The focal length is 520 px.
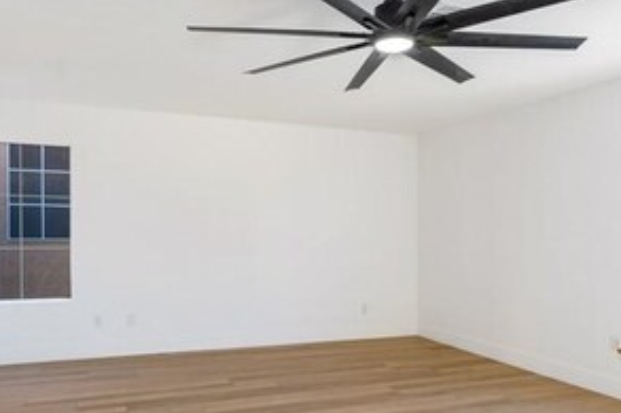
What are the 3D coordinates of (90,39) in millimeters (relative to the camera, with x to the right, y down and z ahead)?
(-1377, -1022, 3293)

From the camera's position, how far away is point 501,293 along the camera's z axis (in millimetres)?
5057

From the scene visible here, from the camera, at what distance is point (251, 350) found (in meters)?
5.30

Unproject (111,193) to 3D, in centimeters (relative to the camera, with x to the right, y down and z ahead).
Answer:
(-195, -10, 505)

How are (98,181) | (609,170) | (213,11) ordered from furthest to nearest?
(98,181), (609,170), (213,11)

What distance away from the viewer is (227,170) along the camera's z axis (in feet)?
18.0

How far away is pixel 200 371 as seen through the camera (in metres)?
4.45

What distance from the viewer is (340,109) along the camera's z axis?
506 centimetres

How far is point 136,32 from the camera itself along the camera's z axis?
10.4 ft

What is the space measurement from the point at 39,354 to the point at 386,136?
435 centimetres

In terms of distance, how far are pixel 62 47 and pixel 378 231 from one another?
153 inches

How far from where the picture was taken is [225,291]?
541 cm

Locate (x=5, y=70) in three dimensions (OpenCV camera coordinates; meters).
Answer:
(-2.29, -0.99, 3.93)

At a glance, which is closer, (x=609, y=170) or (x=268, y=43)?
(x=268, y=43)

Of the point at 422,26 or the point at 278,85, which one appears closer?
the point at 422,26

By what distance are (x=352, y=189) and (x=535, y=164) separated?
2022 mm

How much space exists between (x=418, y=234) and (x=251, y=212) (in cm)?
211

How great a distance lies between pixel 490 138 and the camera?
17.3 ft

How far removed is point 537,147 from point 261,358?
3.20 m

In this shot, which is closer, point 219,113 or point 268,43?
point 268,43

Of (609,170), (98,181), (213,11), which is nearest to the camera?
(213,11)

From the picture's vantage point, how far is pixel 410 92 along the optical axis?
446 centimetres

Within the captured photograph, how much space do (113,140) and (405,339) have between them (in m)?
3.83
